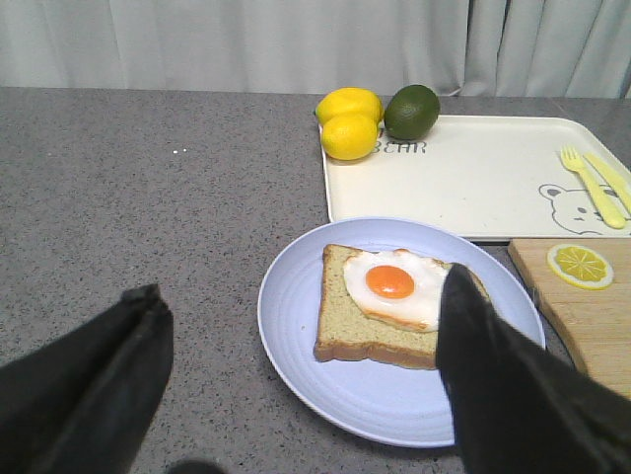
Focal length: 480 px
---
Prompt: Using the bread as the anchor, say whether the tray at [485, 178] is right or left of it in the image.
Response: Right

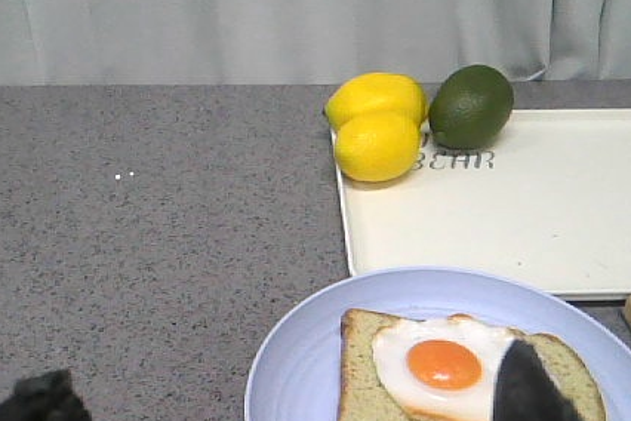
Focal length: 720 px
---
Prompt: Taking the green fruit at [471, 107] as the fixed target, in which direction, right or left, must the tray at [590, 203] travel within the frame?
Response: Left

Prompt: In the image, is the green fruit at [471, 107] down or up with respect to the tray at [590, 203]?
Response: Up

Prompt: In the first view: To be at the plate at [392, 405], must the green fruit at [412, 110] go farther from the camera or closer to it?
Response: Closer

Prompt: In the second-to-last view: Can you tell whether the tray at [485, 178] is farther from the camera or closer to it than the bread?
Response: Farther

